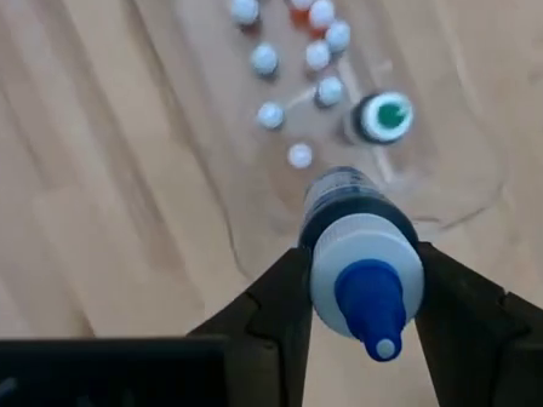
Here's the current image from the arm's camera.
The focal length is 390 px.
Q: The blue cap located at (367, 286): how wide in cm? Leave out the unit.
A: 1.3
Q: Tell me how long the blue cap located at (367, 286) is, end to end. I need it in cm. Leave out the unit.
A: 2.3
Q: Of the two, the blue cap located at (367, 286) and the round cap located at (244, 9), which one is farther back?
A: round cap
